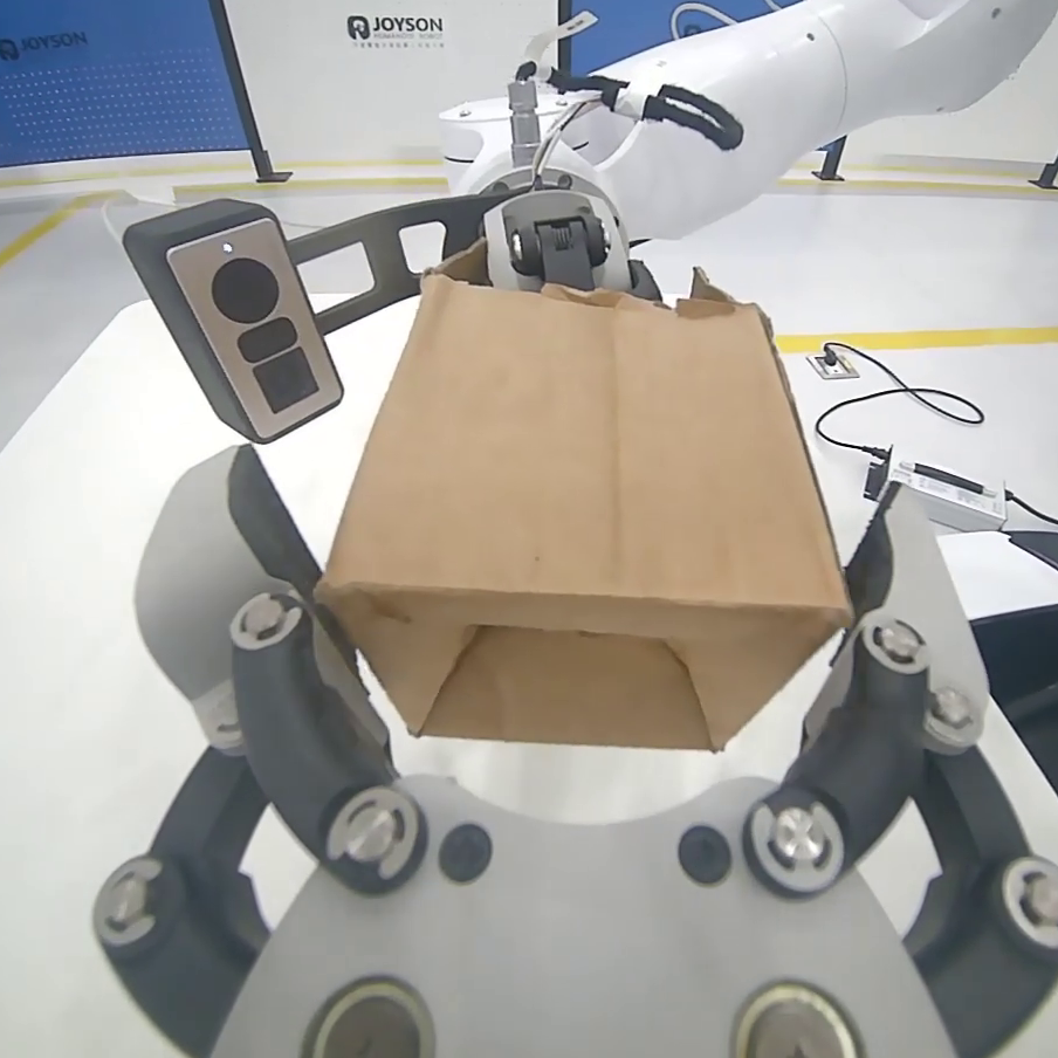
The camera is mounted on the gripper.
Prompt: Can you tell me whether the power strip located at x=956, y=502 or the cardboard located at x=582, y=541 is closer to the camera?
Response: the cardboard

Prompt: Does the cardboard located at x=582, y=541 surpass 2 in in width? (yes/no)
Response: yes

